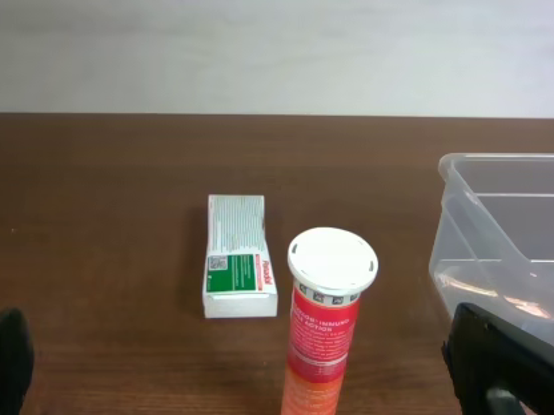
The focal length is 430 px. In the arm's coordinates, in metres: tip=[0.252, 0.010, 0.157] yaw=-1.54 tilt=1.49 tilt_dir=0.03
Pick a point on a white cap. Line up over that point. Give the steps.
White cap: pixel (332, 260)
Spot straight below the gripper: below the image
Gap right in the image ≈ 0.035 m
Gap up in the image ≈ 0.059 m
Image right, in the arm's axes = (cos(yaw), sin(yaw)) = (cos(-1.54), sin(-1.54)) = (0.031, -1.000)
Image up, in the arm's axes = (-sin(yaw), cos(yaw)) = (1.000, 0.031)
Move = gap right × image right + gap up × image up = 0.035 × (0.031, -1.000) + 0.059 × (1.000, 0.031) = (0.060, -0.033) m
Target = tip + move = (0.252, 0.010) + (0.060, -0.033) = (0.312, -0.023) m
Length of the move = √(0.060² + (-0.033)²) = 0.068 m
Already lined up (within 0.02 m)? 0.068 ≥ 0.02, so no
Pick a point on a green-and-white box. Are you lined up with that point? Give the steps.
Green-and-white box: pixel (240, 293)
Spot straight below the gripper: below the image
Gap right in the image ≈ 0.001 m
Gap up in the image ≈ 0.148 m
Image right, in the arm's axes = (cos(yaw), sin(yaw)) = (cos(-1.54), sin(-1.54)) = (0.031, -1.000)
Image up, in the arm's axes = (-sin(yaw), cos(yaw)) = (1.000, 0.031)
Move = gap right × image right + gap up × image up = 0.001 × (0.031, -1.000) + 0.148 × (1.000, 0.031) = (0.148, 0.004) m
Target = tip + move = (0.252, 0.010) + (0.148, 0.004) = (0.400, 0.014) m
Length of the move = √(0.148² + 0.004²) = 0.148 m
Lined up (within 0.02 m)? 0.148 ≥ 0.02, so no
